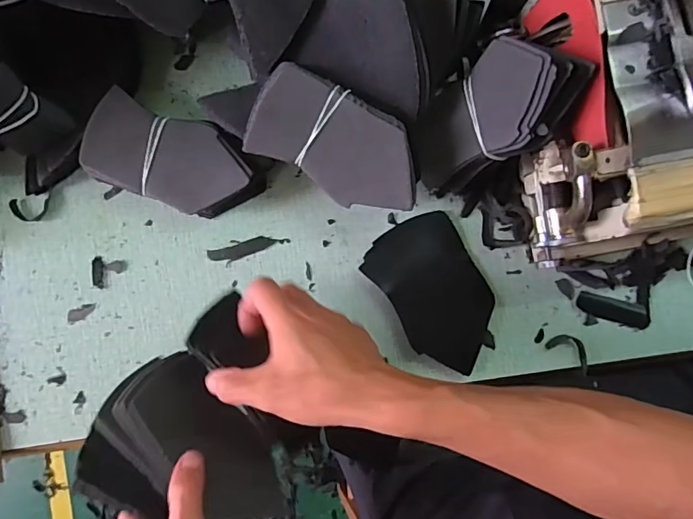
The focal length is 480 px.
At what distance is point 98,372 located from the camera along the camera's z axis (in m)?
0.445

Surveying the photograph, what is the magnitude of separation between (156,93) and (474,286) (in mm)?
351

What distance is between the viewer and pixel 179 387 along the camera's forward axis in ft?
1.243

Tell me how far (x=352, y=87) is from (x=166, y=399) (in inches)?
11.44

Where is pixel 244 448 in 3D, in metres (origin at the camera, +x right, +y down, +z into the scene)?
(-0.083, 0.153, 0.390)

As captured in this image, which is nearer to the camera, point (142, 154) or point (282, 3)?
point (282, 3)

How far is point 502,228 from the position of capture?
1.529 feet

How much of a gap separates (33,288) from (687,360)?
63.5cm

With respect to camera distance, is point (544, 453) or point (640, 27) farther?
point (640, 27)

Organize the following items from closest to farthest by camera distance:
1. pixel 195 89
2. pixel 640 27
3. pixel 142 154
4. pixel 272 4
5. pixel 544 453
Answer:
pixel 544 453
pixel 640 27
pixel 272 4
pixel 142 154
pixel 195 89

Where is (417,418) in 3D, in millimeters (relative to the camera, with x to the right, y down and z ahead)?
(44, 98, 297)

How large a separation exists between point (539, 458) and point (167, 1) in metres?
0.404

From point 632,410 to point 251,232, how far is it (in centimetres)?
33.2

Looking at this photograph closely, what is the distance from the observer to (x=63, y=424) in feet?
1.438

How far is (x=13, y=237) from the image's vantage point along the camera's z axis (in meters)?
0.444

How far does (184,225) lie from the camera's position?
1.487 ft

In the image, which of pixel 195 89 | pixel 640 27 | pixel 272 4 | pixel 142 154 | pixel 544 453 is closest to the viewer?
pixel 544 453

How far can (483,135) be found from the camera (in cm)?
39.4

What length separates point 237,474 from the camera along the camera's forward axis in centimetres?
38.1

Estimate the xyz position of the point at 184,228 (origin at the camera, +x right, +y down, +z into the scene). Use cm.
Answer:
(-15.2, -3.0, 45.3)

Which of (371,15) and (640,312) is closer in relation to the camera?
(371,15)

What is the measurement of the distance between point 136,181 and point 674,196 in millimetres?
418

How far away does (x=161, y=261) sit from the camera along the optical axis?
0.453 metres
